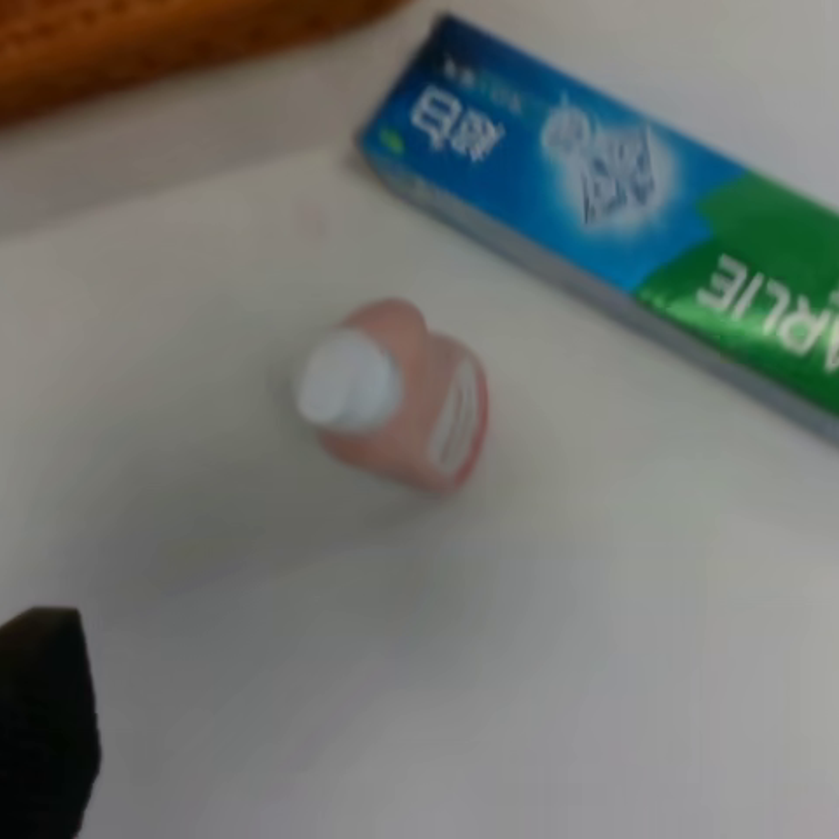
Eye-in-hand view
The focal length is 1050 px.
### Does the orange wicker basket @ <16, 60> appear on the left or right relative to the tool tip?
left

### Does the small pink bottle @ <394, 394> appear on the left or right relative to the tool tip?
left

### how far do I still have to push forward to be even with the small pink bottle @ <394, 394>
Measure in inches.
6.6 in

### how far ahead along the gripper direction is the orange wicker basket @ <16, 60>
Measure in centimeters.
25.3 cm

